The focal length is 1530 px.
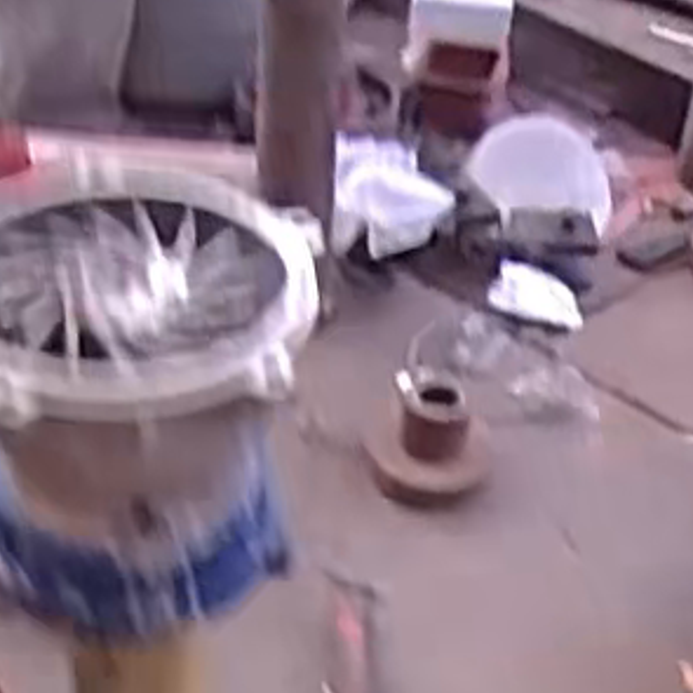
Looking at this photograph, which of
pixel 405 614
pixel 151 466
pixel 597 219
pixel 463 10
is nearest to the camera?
pixel 151 466

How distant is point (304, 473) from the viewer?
1441mm

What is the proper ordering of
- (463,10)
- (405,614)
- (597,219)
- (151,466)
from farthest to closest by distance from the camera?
(463,10) > (597,219) > (405,614) > (151,466)

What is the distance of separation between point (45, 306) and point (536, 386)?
2.888ft

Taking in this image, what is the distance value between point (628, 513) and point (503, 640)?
0.214m

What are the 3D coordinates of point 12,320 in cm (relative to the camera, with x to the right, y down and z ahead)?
(-16.5, -1.2, 78.8)

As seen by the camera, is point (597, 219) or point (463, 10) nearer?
point (597, 219)

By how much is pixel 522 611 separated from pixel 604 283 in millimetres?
557

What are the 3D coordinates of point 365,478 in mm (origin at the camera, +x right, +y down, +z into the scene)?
(18, 125, 1451)

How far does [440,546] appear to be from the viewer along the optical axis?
138.9 cm

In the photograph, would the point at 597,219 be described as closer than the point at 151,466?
No

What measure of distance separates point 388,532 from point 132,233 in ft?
2.032

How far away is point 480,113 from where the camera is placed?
7.132ft

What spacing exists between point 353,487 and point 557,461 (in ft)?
0.674

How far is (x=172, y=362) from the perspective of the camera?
2.464 ft

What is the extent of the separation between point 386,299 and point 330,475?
0.947 ft

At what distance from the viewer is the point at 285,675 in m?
1.250

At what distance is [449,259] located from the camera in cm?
174.0

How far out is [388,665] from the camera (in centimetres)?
123.6

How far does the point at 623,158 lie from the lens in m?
2.077

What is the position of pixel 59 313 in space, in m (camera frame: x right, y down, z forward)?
(-0.142, -0.016, 0.784)

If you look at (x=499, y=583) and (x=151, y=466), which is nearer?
(x=151, y=466)

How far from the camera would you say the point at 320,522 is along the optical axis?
138.6 cm
